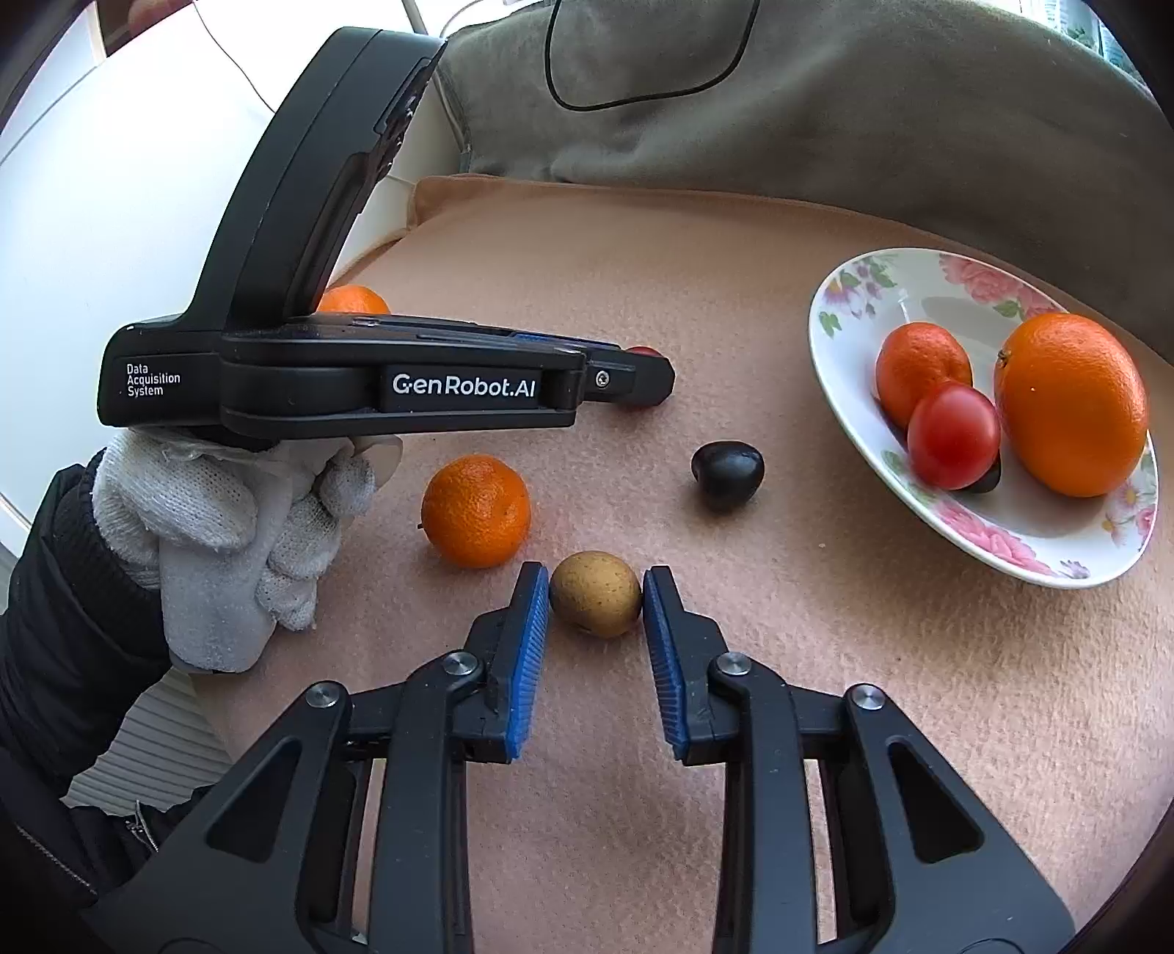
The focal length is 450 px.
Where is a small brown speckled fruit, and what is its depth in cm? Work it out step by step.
Location: (596, 593)
Opposite edges: (579, 628), (613, 555)
Size in pixels = sqrt((613 - 579)^2 + (628 - 555)^2) = 81 px
Physical size: about 2.2 cm
Depth = focal length * physical size / size in pixels = 450 * 2.2 / 81 = 12.2 cm
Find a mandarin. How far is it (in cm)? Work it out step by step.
Location: (478, 509)
Opposite edges: (430, 479), (522, 545)
Size in pixels = sqrt((522 - 430)^2 + (545 - 479)^2) = 113 px
Physical size: about 3.7 cm
Depth = focal length * physical size / size in pixels = 450 * 3.7 / 113 = 14.7 cm
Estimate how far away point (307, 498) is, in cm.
12.3
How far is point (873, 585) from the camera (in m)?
0.115
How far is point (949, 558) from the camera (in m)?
0.111
